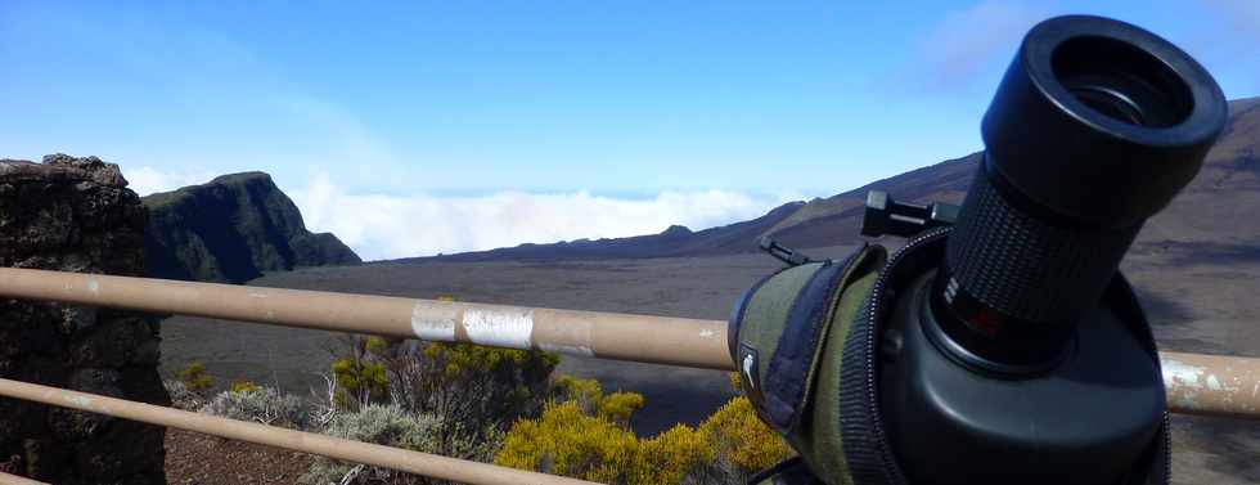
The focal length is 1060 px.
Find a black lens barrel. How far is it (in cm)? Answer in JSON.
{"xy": [1071, 180], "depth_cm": 24.4}
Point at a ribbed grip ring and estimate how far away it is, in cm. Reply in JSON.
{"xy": [1030, 257], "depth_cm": 26.6}
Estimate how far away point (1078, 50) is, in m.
0.260
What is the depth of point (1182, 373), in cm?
37.8
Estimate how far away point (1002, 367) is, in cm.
27.6
